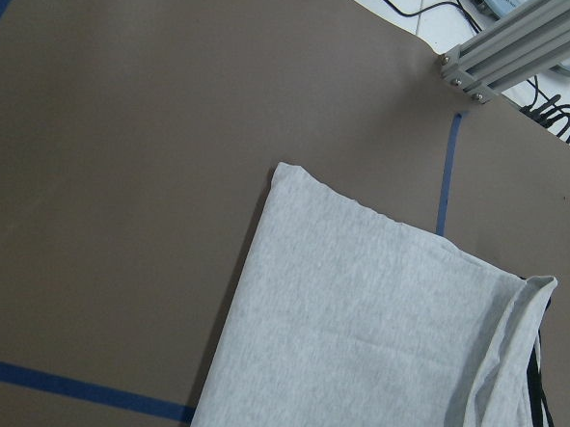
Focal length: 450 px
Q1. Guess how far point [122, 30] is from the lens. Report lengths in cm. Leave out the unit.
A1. 33.0

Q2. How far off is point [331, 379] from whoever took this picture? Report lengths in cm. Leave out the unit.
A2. 34.7

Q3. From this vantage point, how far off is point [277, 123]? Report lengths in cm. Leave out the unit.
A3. 37.5

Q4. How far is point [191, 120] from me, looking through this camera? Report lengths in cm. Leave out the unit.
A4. 34.0

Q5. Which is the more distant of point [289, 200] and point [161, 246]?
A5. point [289, 200]

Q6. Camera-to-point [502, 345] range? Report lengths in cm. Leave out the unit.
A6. 43.9

